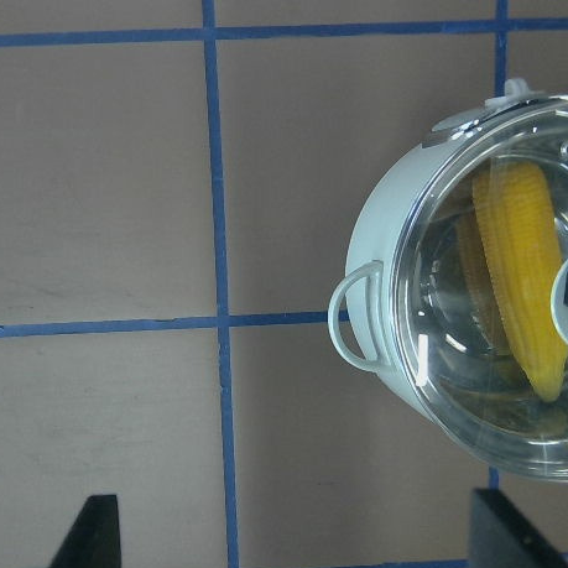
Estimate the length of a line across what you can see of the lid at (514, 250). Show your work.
Physical span ≈ 24.4 cm
Edges: (514, 102), (514, 470)
Span in pixels = 470 − 102 = 368 px
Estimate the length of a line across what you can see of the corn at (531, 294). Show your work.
Physical span ≈ 18.1 cm
Edges: (503, 163), (555, 399)
Span in pixels = √((555 − 503)² + (399 − 163)²) = 242 px
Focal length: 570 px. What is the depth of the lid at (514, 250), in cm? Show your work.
Distance from the camera = focal length × physical span ÷ span in pixels = 570 × 24.4 ÷ 368 = 37.8 cm
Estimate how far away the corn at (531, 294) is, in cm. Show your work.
Distance from the camera = focal length × physical span ÷ span in pixels = 570 × 18.1 ÷ 242 = 42.6 cm
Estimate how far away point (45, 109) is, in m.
0.469
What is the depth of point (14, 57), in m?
0.463
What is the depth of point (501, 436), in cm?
39.5
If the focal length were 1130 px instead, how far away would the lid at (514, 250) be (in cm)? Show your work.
Distance from the camera = focal length × physical span ÷ span in pixels = 1130 × 24.4 ÷ 368 = 74.9 cm
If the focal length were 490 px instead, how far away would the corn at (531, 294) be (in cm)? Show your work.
Distance from the camera = focal length × physical span ÷ span in pixels = 490 × 18.1 ÷ 242 = 36.6 cm
